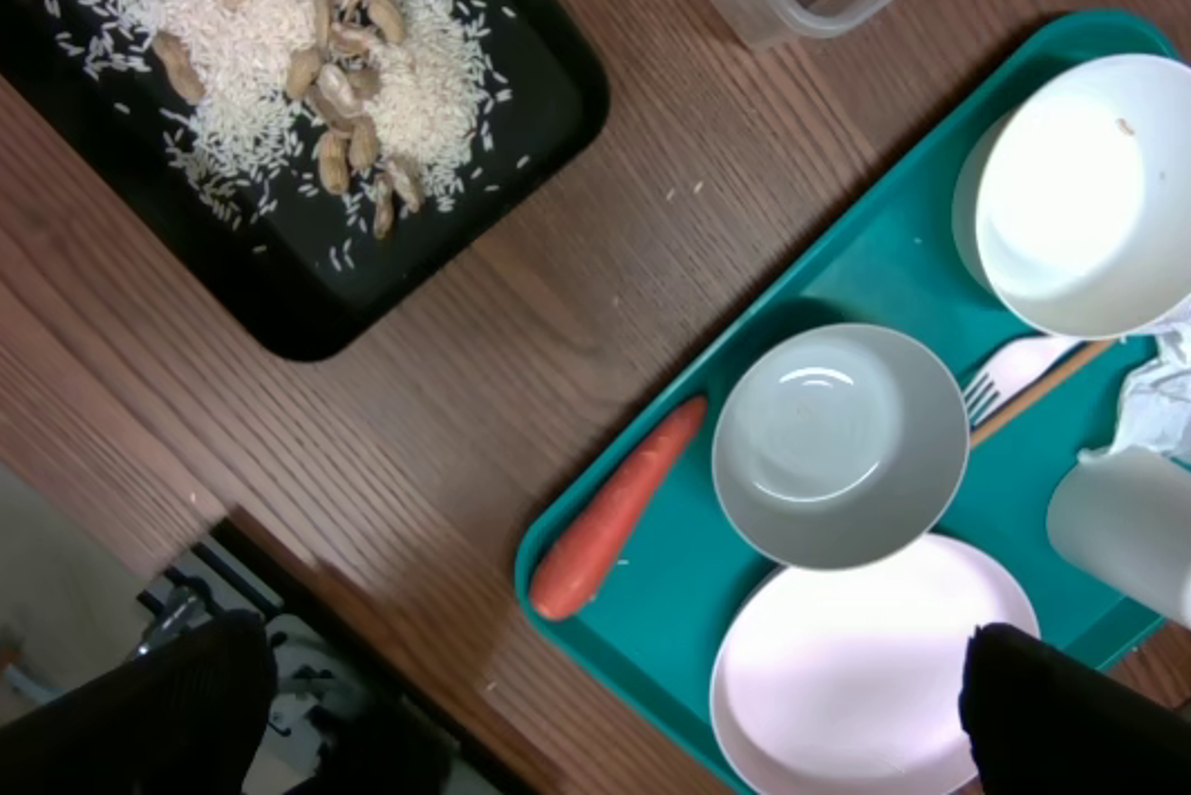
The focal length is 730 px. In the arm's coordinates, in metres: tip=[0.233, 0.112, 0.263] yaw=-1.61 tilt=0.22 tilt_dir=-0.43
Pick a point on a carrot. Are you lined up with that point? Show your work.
Carrot: at (580, 558)
Spot straight below the gripper: (571, 324)
Gap right in the image ≈ 0.003 m
Gap up in the image ≈ -0.112 m
Image right, in the arm's axes = (cos(yaw), sin(yaw)) = (cos(-1.61), sin(-1.61)) = (-0.039, -0.999)
Image up, in the arm's axes = (-sin(yaw), cos(yaw)) = (0.999, -0.039)
Move = gap right * image right + gap up * image up = 0.003 * (-0.039, -0.999) + (-0.112) * (0.999, -0.039) = (-0.112, 0.001) m
New position = tip + move = (0.233, 0.112) + (-0.112, 0.001) = (0.121, 0.113) m
Length of the move = sqrt((-0.112)^2 + 0.001^2) = 0.112 m
Lined up (within 0.02 m)? 0.112 >= 0.02, so no
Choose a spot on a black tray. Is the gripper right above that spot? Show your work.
Black tray: at (307, 305)
Spot straight below the gripper: (571, 324)
Gap right in the image ≈ -0.125 m
Gap up in the image ≈ 0.009 m
Image right, in the arm's axes = (cos(yaw), sin(yaw)) = (cos(-1.61), sin(-1.61)) = (-0.039, -0.999)
Image up, in the arm's axes = (-sin(yaw), cos(yaw)) = (0.999, -0.039)
Move = gap right * image right + gap up * image up = -0.125 * (-0.039, -0.999) + 0.009 * (0.999, -0.039) = (0.014, 0.125) m
New position = tip + move = (0.233, 0.112) + (0.014, 0.125) = (0.247, 0.237) m
Length of the move = sqrt(0.014^2 + 0.125^2) = 0.126 m
Lined up (within 0.02 m)? 0.126 >= 0.02, so no
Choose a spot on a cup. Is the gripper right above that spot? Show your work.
Cup: at (1147, 527)
Spot straight below the gripper: (571, 324)
Gap right in the image ≈ 0.273 m
Gap up in the image ≈ -0.087 m
Image right, in the arm's axes = (cos(yaw), sin(yaw)) = (cos(-1.61), sin(-1.61)) = (-0.039, -0.999)
Image up, in the arm's axes = (-sin(yaw), cos(yaw)) = (0.999, -0.039)
Move = gap right * image right + gap up * image up = 0.273 * (-0.039, -0.999) + (-0.087) * (0.999, -0.039) = (-0.098, -0.269) m
New position = tip + move = (0.233, 0.112) + (-0.098, -0.269) = (0.135, -0.157) m
Length of the move = sqrt((-0.098)^2 + (-0.269)^2) = 0.286 m
Lined up (within 0.02 m)? 0.286 >= 0.02, so no
